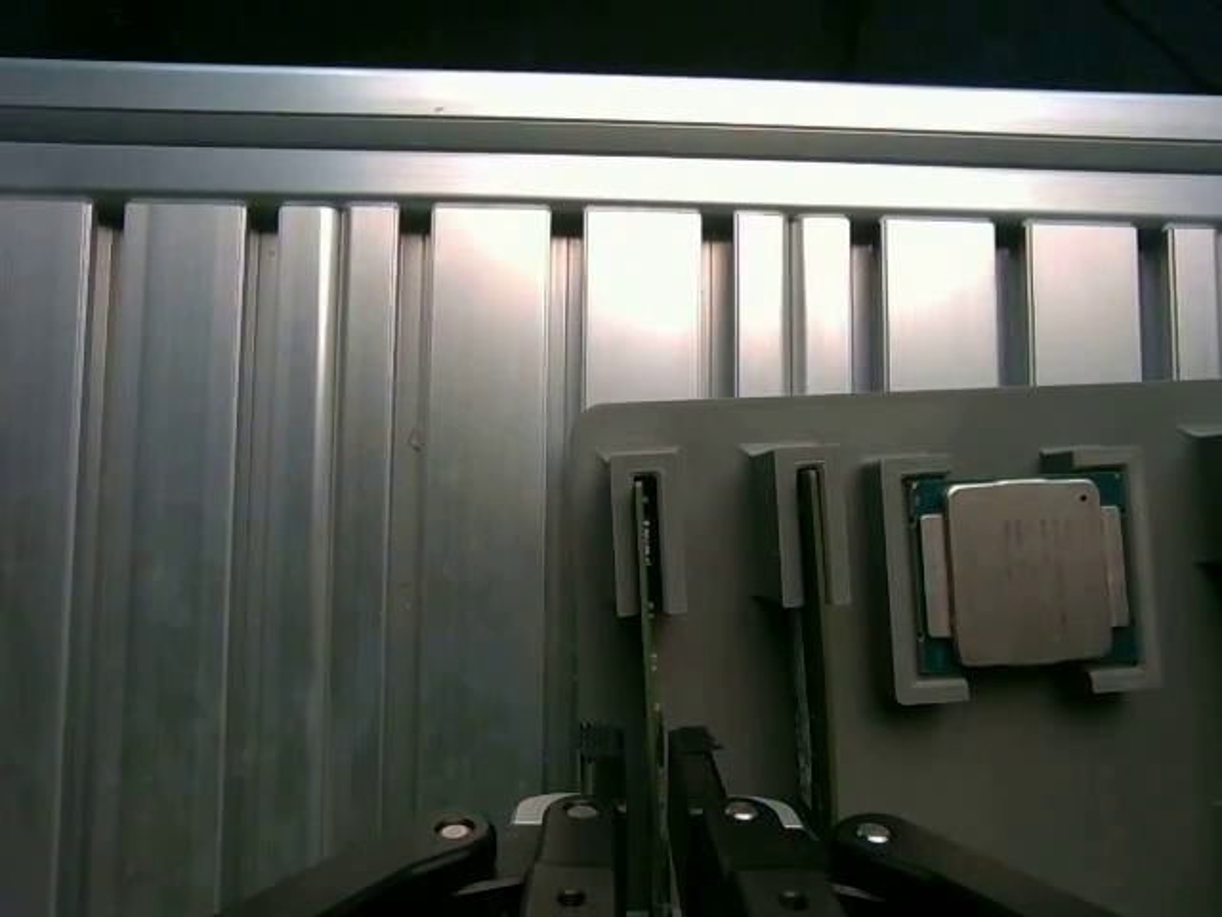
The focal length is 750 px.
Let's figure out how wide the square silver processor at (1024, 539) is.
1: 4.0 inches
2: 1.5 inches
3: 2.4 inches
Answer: 2
